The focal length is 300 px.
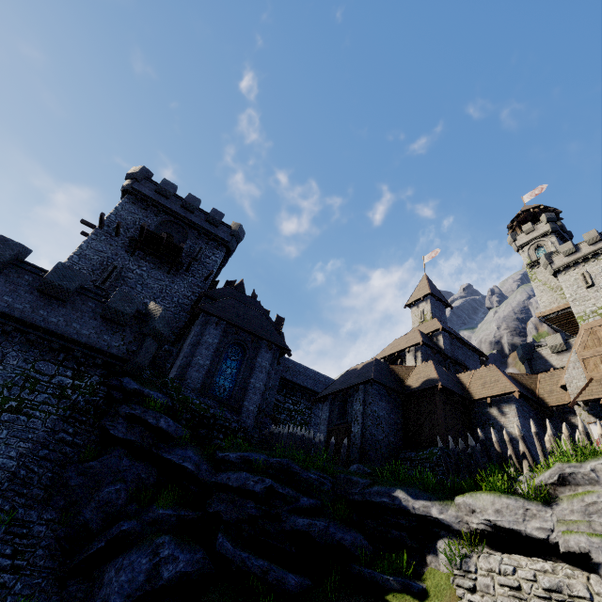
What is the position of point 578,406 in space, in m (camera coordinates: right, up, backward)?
(14.40, -5.50, -15.65)

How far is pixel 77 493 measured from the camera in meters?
12.5

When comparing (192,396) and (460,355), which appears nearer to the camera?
(192,396)

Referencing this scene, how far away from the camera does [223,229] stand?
30.6 m

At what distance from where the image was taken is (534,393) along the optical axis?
2048cm

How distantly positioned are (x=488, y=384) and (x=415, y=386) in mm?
4763

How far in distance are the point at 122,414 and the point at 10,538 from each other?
17.0 feet

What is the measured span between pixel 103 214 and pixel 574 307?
5039cm

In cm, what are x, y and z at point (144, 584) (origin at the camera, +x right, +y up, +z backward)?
(-524, -950, -1008)

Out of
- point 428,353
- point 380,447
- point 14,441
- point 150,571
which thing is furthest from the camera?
point 428,353

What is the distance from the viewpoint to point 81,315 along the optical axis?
51.4 feet

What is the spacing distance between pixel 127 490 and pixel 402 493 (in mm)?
11434

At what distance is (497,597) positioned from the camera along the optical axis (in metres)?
8.27

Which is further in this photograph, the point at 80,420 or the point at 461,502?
the point at 80,420

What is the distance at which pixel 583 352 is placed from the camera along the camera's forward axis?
16516 mm

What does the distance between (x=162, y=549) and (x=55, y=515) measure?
5140 mm

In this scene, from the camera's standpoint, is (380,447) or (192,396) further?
(380,447)

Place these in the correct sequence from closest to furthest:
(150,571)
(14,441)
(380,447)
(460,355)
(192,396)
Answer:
(150,571) → (14,441) → (192,396) → (380,447) → (460,355)

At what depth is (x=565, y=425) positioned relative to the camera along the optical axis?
11258mm

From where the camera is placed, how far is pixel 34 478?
12383mm

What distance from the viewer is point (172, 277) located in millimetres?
25875

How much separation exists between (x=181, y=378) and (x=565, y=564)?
55.3 ft

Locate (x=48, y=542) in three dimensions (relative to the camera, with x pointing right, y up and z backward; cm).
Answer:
(-970, -927, -1156)
